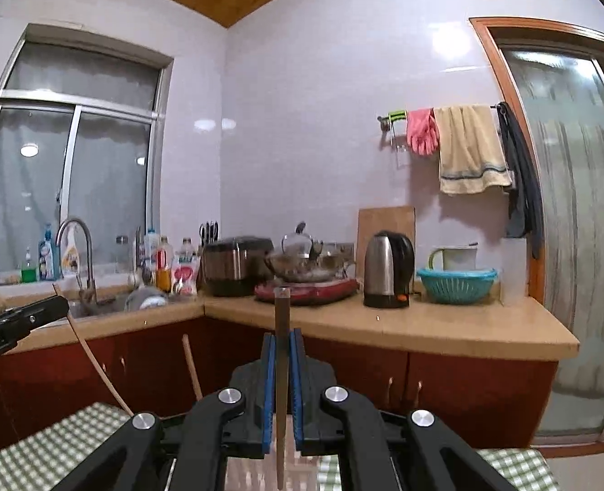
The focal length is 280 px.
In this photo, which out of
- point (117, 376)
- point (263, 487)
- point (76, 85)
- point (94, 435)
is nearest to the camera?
point (263, 487)

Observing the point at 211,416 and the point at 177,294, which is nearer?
the point at 211,416

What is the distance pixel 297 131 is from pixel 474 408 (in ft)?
4.71

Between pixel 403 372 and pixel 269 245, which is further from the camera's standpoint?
pixel 269 245

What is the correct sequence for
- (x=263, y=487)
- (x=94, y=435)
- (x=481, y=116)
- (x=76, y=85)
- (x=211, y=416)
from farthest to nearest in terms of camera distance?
(x=76, y=85) → (x=481, y=116) → (x=94, y=435) → (x=263, y=487) → (x=211, y=416)

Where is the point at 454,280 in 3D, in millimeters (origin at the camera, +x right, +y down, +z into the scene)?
(463, 95, 748)

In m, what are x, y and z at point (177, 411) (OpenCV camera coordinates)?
(-0.443, 0.594, 0.802)

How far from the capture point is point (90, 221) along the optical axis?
1210 mm

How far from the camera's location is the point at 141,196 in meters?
1.50

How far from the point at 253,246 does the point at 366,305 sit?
1.693ft

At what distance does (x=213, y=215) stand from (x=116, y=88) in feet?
3.72

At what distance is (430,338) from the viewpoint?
0.52 meters

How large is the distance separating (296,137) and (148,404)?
1.41m

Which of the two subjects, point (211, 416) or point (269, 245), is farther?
point (269, 245)

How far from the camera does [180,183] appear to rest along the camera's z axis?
1.53 metres

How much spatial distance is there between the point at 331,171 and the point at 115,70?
1.58m

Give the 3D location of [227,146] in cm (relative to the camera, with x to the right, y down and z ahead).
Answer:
(-48.7, -67.5, 175.2)

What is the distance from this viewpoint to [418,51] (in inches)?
40.52

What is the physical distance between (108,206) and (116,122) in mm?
565

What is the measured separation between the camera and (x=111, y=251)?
4.277 feet

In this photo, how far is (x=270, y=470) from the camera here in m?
0.27

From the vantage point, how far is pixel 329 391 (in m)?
0.07

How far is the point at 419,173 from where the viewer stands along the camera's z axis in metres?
1.08
